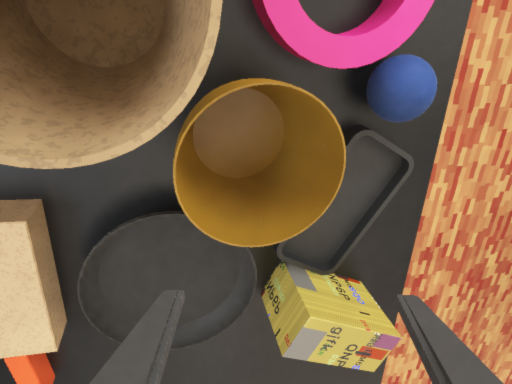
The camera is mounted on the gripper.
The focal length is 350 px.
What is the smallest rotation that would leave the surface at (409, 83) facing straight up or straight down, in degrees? about 30°
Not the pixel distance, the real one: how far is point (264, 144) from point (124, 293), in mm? about 158 millimeters
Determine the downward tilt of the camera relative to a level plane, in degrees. about 60°
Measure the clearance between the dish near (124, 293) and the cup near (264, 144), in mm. about 19 millimeters
